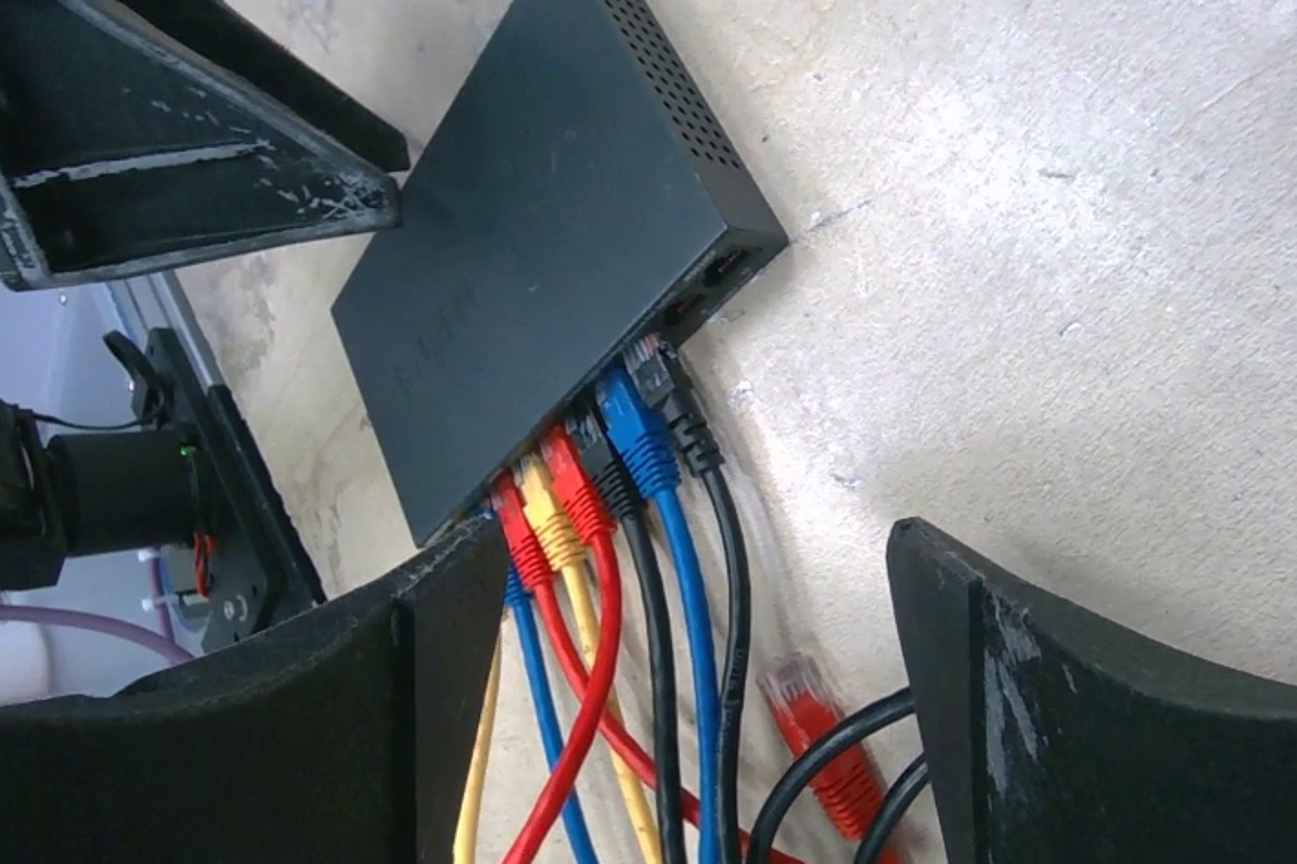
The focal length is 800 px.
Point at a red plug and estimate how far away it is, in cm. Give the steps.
Position in the image: (537, 570)
Edges: (496, 479), (541, 587)
Apparent size = sqrt((541 - 496)^2 + (587 - 479)^2) = 117 px
Actual size ≈ 3.6 cm
Distance = focal length * actual size / apparent size = 800 * 3.6 / 117 = 24.6 cm
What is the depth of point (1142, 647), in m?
0.086
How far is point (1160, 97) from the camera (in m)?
0.138
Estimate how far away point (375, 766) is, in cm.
8.9
